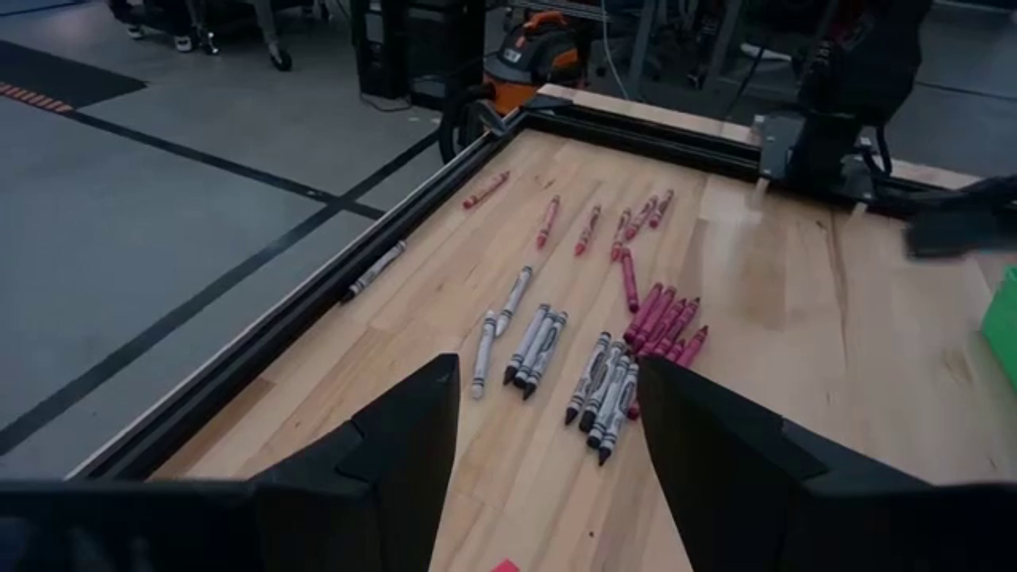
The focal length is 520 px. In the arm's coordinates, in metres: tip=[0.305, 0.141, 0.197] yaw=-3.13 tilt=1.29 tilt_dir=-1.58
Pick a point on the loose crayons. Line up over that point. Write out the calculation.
Loose crayons: at (612, 343)
Going straight down, the gripper lands: below the picture
Gap right in the picture ≈ 0.074 m
Gap up in the picture ≈ 0.211 m
Picture right, in the arm's axes = (cos(yaw), sin(yaw)) = (cos(-3.13), sin(-3.13)) = (-1.000, -0.012)
Picture up, in the arm's axes = (-sin(yaw), cos(yaw)) = (0.012, -1.000)
Move = gap right × picture right + gap up × picture up = 0.074 × (-1.000, -0.012) + 0.211 × (0.012, -1.000) = (-0.071, -0.212) m
New position = tip + move = (0.305, 0.141) + (-0.071, -0.212) = (0.234, -0.071) m
Distance to move = √((-0.071)² + (-0.212)²) = 0.224 m
Lined up before the move (within 0.02 m)? 0.224 ≥ 0.02, so no
